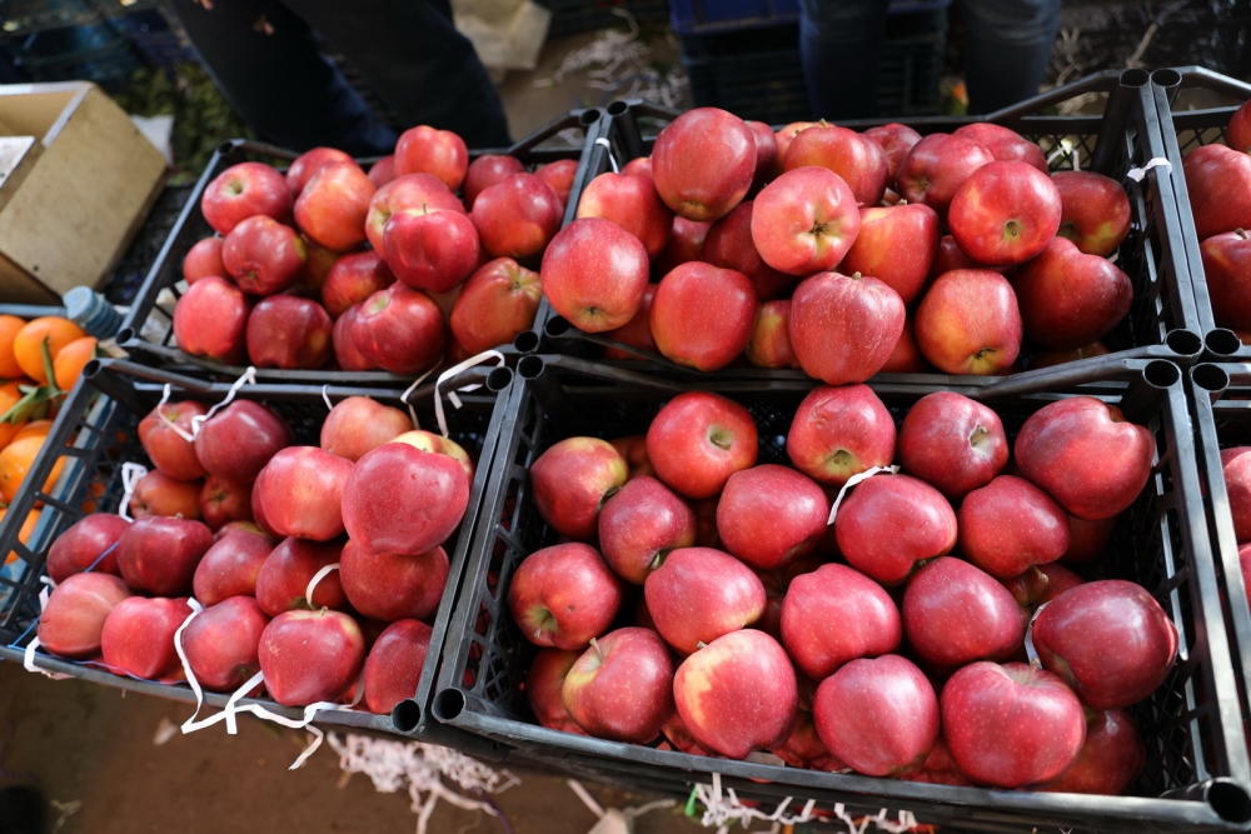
Q1. Which of these is closer to the viewer: pixel <400, 674> or the glossy red apple at pixel <1011, 724>?
Options: pixel <400, 674> | the glossy red apple at pixel <1011, 724>
A1. the glossy red apple at pixel <1011, 724>

Q2. Which of these is closer to the viewer: pixel <940, 264> or the red apple at pixel <1107, 642>?
Options: the red apple at pixel <1107, 642> | pixel <940, 264>
A2. the red apple at pixel <1107, 642>

Q3. Which of these is closer to the viewer: pixel <496, 470> or pixel <1222, 582>?
Options: pixel <496, 470> | pixel <1222, 582>
A3. pixel <1222, 582>

